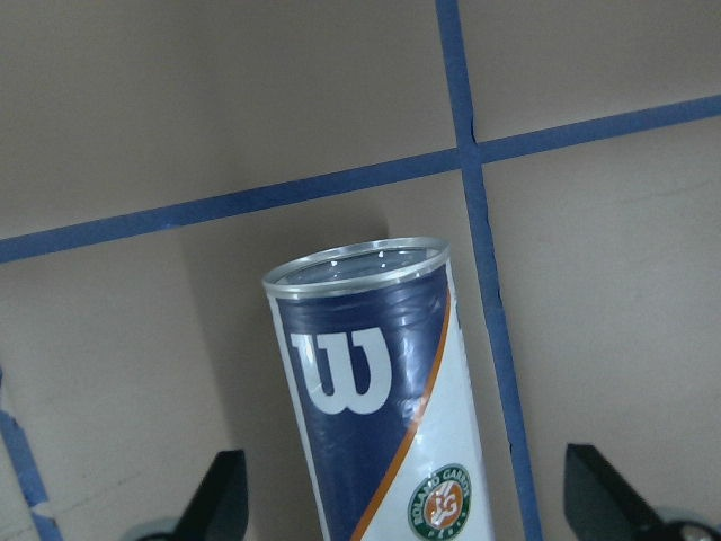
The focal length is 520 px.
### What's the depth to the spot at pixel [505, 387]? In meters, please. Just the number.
0.264

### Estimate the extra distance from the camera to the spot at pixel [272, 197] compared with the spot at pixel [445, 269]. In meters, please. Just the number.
0.042

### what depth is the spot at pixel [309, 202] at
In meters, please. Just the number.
0.236

